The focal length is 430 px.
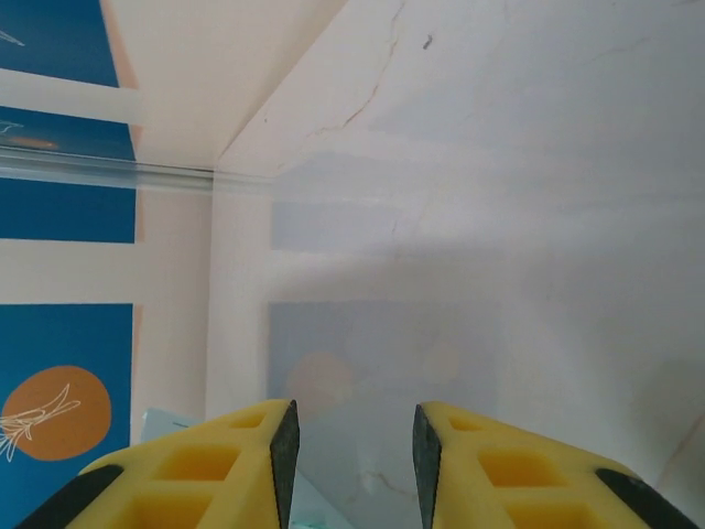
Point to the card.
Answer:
(166, 424)

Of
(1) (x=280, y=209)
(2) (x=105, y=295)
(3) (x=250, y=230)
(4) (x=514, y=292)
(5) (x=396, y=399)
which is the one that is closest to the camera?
(4) (x=514, y=292)

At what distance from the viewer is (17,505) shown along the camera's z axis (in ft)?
2.355

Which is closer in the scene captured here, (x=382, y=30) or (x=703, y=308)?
(x=703, y=308)

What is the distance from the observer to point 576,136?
0.332ft

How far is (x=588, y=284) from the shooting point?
97 mm

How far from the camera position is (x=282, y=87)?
0.349 meters

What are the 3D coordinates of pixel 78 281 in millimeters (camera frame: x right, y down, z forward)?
(-473, 30, 748)

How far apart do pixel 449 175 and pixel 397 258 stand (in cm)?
4.3

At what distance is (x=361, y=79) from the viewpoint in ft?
0.690

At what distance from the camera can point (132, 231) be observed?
779 mm

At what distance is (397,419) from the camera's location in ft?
0.567

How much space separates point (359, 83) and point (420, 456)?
18.0 centimetres

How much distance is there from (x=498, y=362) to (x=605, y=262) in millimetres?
42

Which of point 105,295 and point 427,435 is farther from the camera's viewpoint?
point 105,295

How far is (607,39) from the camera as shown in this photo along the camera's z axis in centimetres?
9.4

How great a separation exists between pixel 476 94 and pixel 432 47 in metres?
0.036

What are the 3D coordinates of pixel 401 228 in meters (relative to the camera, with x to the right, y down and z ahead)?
(0.020, -0.014, 0.174)
